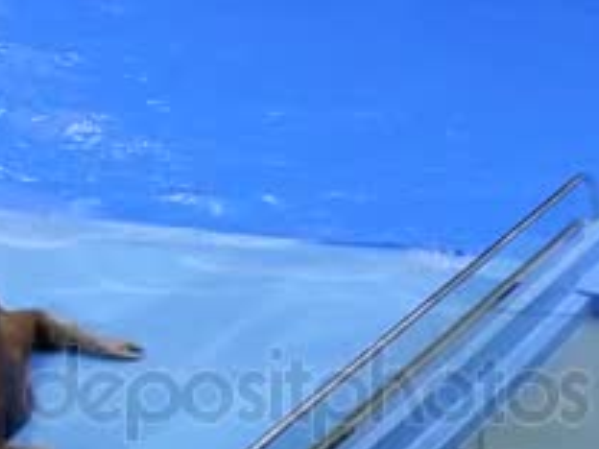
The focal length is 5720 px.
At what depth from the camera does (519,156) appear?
3600 centimetres

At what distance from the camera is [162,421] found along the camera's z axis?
20.2 metres

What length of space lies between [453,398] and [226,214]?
12626 millimetres

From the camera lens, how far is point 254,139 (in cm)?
3644

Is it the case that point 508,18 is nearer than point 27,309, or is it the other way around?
point 27,309

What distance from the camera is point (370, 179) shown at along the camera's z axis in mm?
35218

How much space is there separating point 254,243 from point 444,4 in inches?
552

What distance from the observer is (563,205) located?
25576 millimetres

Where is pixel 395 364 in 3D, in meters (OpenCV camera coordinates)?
(0.36, 0.52, 21.38)

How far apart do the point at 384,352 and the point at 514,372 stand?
1.03 metres

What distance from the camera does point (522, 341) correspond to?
22.5 m

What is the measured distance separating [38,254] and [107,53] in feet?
42.1

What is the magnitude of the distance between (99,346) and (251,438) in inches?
95.6

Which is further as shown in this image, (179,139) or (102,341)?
(179,139)

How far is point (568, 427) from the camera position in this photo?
2247 cm

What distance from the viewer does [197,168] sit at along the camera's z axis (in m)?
35.5

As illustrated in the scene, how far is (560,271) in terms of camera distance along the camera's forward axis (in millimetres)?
25483

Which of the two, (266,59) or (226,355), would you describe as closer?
(226,355)

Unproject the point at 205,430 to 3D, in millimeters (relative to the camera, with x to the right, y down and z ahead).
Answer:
(-330, 727, 20174)

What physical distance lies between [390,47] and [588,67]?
1408mm

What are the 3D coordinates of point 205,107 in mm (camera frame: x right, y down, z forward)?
(-610, -761, 37281)
